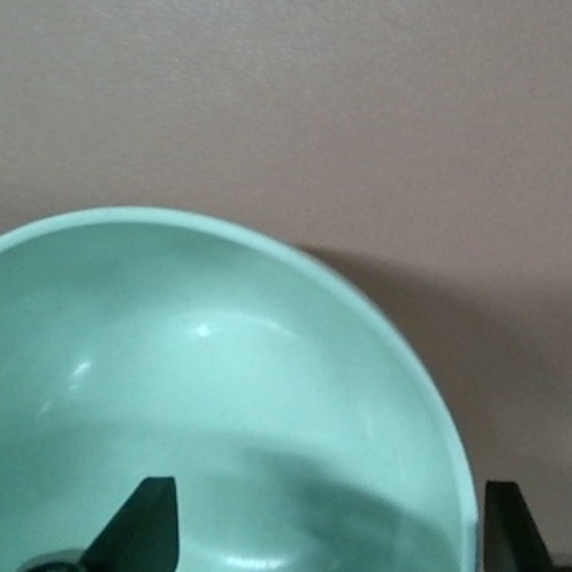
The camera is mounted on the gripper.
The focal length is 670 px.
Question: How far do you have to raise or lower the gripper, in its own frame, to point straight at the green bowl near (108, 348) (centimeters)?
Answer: up 3.5

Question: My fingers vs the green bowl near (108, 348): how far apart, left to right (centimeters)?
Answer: left 6.1

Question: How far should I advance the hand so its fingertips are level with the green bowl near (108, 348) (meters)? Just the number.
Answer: 0.018

